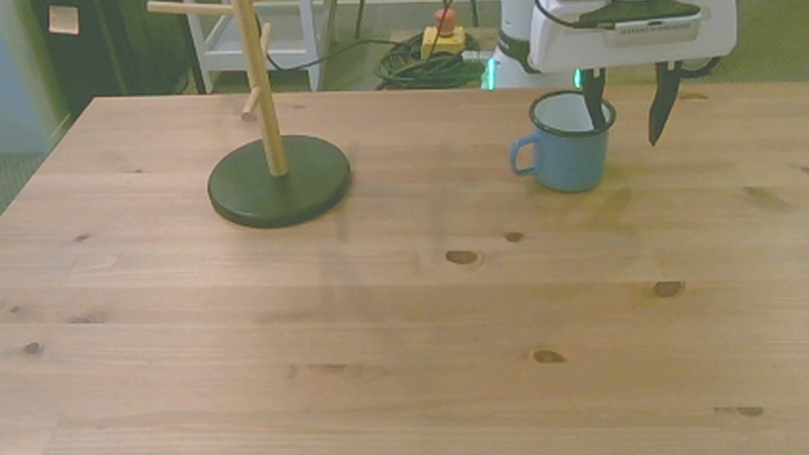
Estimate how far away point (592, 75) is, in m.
0.735
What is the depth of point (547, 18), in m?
0.690
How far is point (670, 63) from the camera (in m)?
0.731
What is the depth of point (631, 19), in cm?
70.3
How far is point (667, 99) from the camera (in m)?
0.750
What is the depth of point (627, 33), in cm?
70.7
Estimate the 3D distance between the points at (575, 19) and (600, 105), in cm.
10.0
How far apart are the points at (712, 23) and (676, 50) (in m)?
0.041
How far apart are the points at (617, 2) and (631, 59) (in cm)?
6.3
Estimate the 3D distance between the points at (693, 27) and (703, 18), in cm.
1.2
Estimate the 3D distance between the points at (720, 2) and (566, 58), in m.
0.151
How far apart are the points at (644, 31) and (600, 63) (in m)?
0.051
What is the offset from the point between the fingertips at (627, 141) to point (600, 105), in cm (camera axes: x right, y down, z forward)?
-3.7, -3.7, -3.4
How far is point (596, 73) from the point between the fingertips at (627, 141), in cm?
9.7
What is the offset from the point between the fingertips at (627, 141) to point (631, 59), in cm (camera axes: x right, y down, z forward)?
-1.4, -8.0, -6.5
